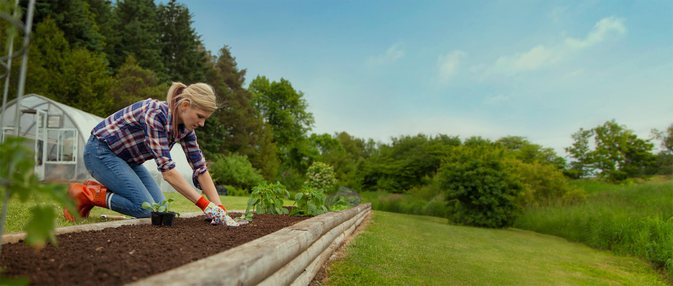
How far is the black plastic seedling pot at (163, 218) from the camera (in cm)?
245.9
